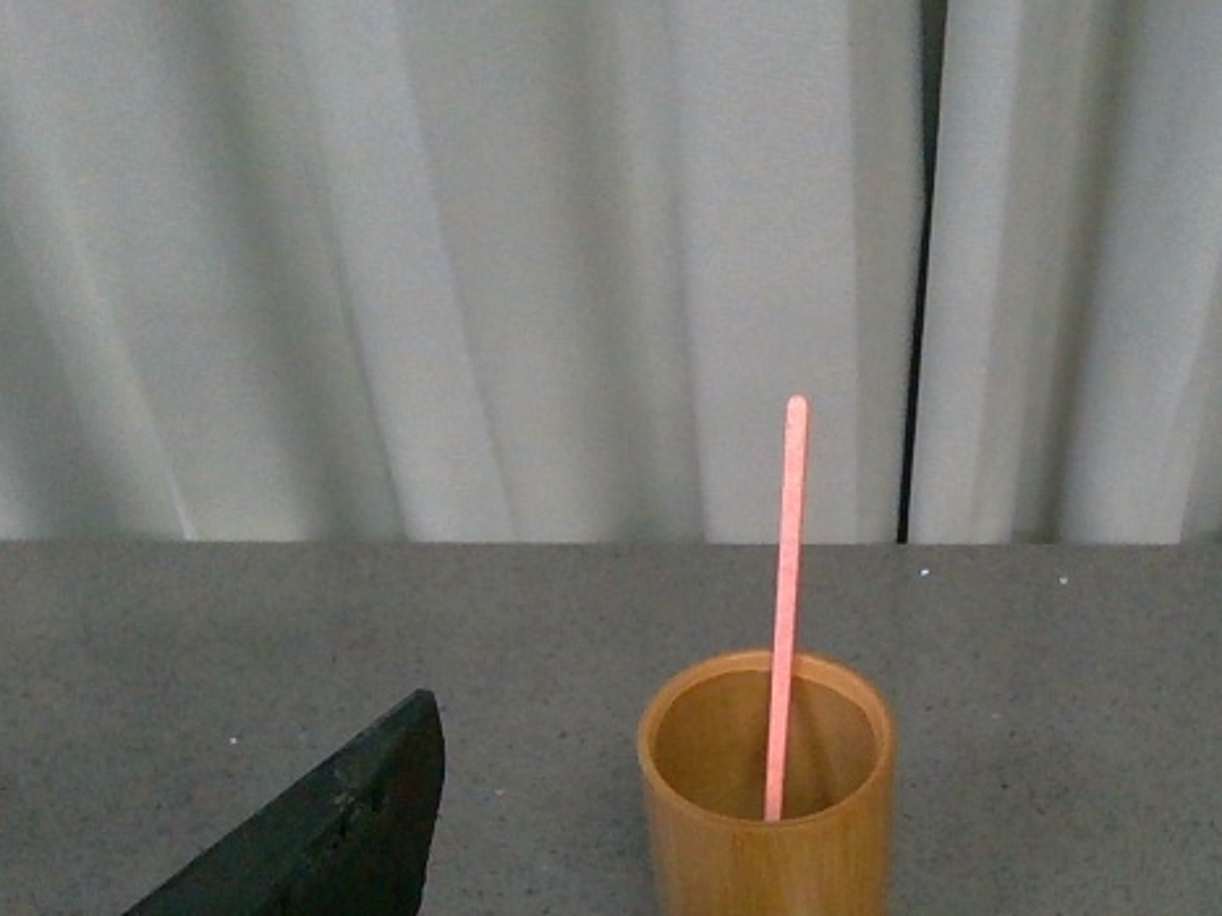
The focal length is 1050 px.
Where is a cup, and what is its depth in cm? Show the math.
Location: (770, 906)
Endpoints: (655, 864), (888, 864)
Span in the image = 888 - 655 = 233 px
True span ≈ 7.2 cm
Distance = focal length · true span / span in the image = 1050 · 7.2 / 233 = 32.4 cm
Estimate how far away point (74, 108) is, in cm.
52.7
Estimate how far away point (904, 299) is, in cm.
59.0
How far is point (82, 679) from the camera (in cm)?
55.2
